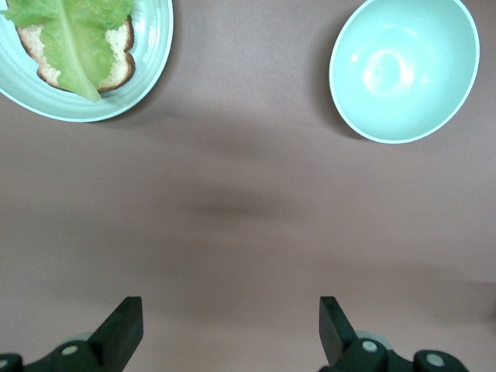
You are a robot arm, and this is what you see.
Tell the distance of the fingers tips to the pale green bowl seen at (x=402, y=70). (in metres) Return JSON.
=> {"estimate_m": 0.287}
